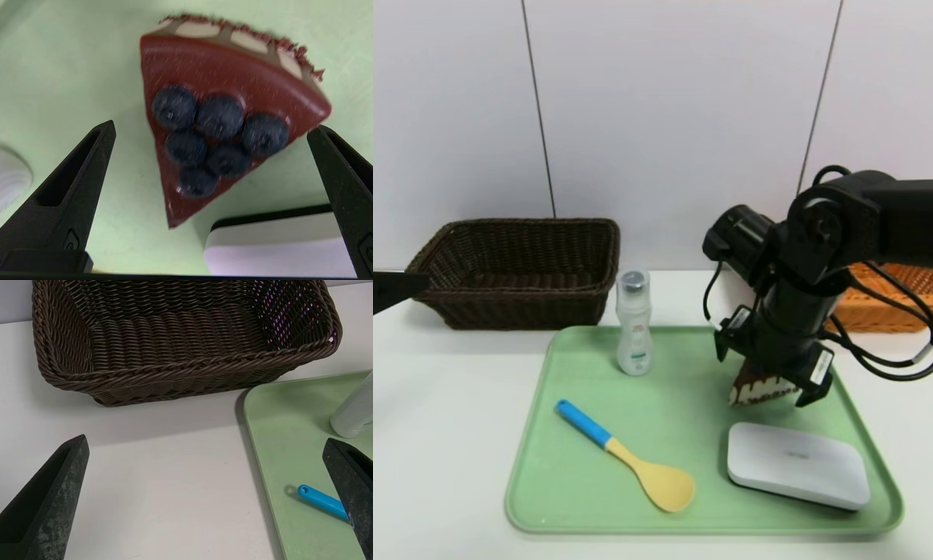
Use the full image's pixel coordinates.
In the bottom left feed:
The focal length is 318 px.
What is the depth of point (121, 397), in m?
0.363
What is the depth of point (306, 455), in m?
0.365
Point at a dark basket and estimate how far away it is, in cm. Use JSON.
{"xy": [181, 370], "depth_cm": 29.0}
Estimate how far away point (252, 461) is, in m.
0.364
